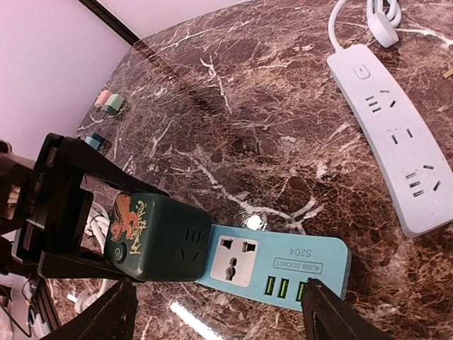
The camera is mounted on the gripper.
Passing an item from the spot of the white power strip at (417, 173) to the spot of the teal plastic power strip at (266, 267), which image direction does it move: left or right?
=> left
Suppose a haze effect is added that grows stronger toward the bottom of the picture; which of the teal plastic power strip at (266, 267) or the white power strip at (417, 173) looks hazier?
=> the teal plastic power strip
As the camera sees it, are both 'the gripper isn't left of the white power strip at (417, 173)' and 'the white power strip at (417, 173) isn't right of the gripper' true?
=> no
